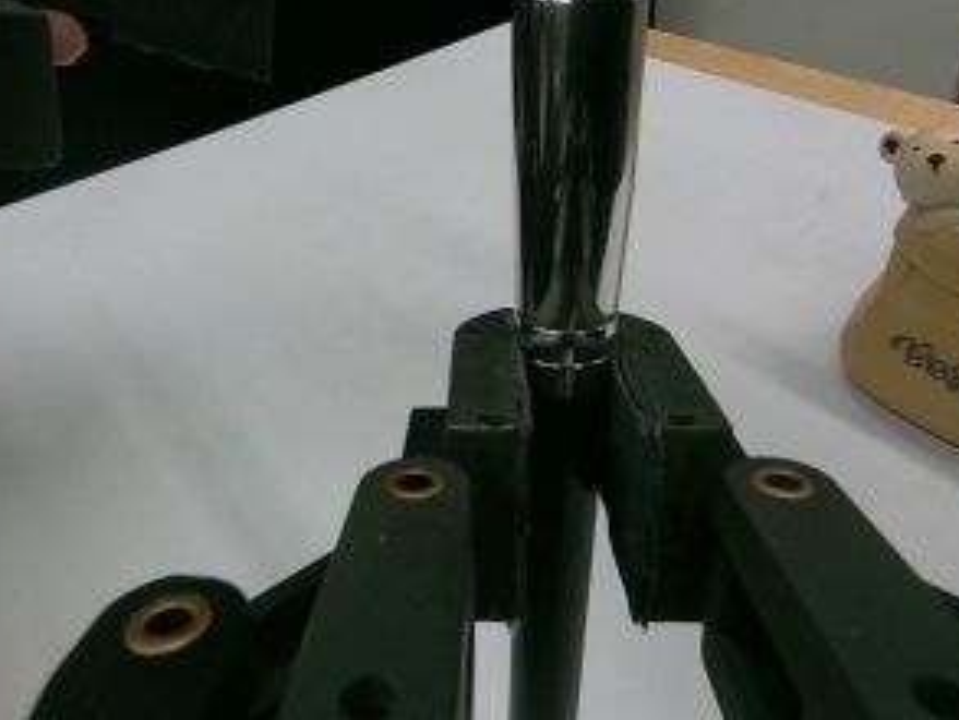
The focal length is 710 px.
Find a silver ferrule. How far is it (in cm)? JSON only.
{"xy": [577, 27], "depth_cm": 6.8}
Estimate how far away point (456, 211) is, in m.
0.390
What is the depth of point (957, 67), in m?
1.291
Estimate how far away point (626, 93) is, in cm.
7.2
